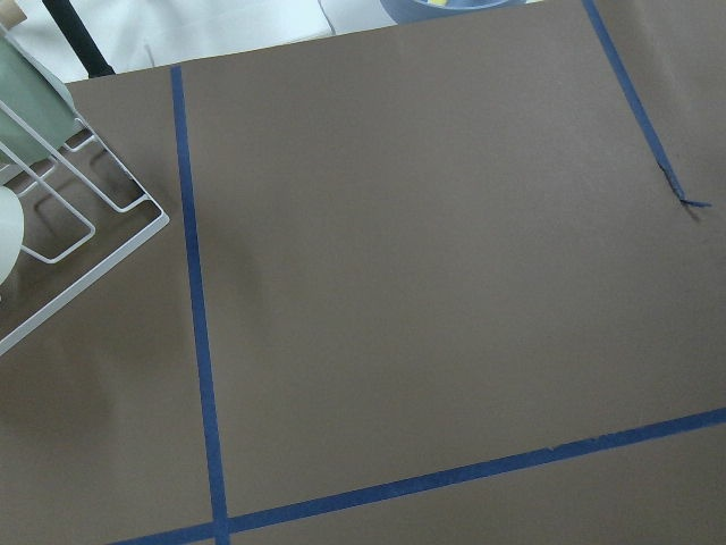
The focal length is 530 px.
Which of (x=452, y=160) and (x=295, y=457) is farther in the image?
(x=452, y=160)

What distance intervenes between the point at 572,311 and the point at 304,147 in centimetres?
25.8

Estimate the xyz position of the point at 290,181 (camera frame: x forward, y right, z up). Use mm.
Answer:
(447, -61, 80)

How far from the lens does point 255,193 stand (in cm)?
44.3

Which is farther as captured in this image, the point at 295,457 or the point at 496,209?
the point at 496,209

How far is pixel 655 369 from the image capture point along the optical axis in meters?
0.389

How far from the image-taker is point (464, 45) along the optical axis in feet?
1.611

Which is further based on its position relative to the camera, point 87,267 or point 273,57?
point 273,57

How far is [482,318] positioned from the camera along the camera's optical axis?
0.404 meters

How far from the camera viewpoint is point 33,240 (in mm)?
427

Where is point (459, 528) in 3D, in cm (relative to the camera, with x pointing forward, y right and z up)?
(35.5, 6.5, -17.1)

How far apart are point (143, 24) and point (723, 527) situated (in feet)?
2.456

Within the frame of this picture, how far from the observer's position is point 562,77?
478 mm

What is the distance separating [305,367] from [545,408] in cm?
17.7

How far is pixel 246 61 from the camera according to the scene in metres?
0.488

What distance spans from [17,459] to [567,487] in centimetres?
38.8

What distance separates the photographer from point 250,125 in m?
0.465

